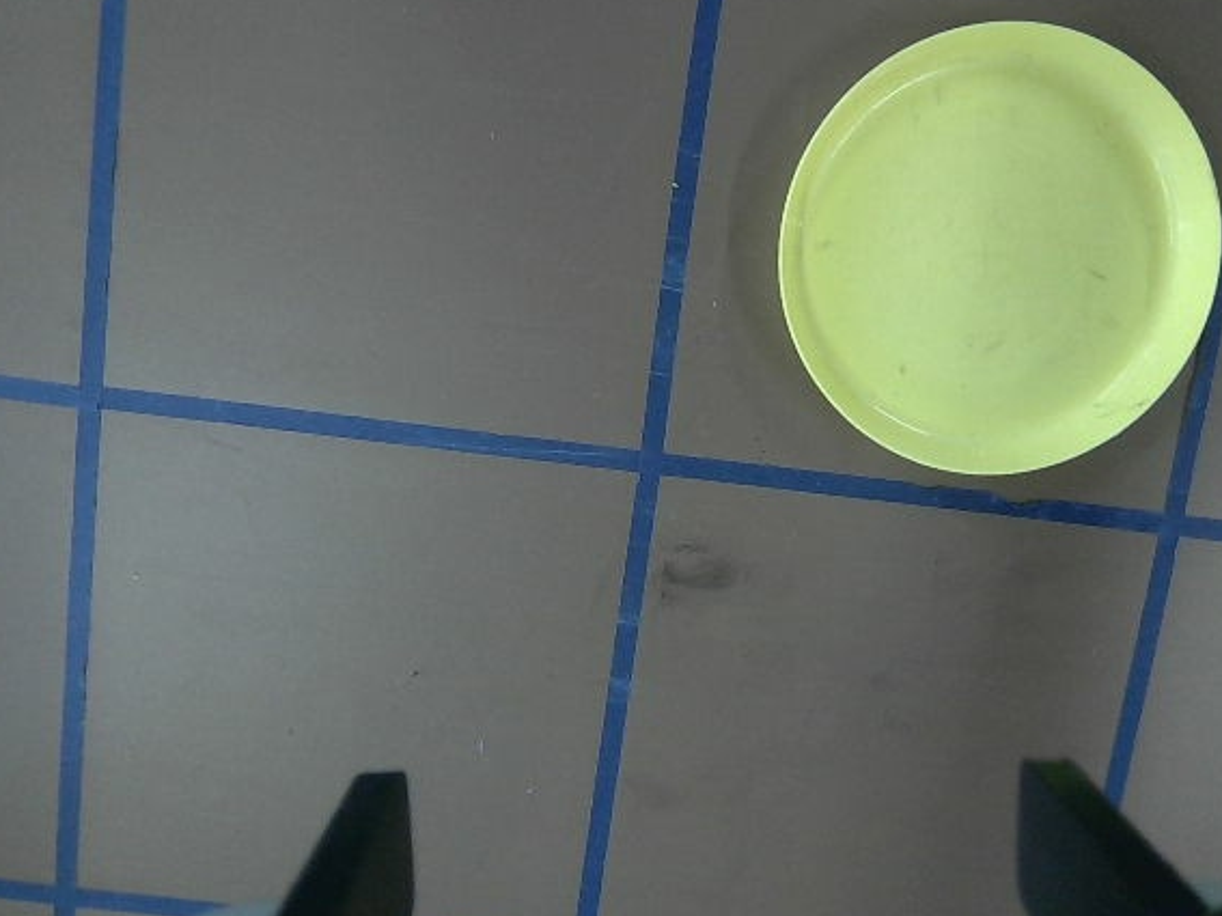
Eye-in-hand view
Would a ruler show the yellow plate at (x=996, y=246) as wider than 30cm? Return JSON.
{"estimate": false}

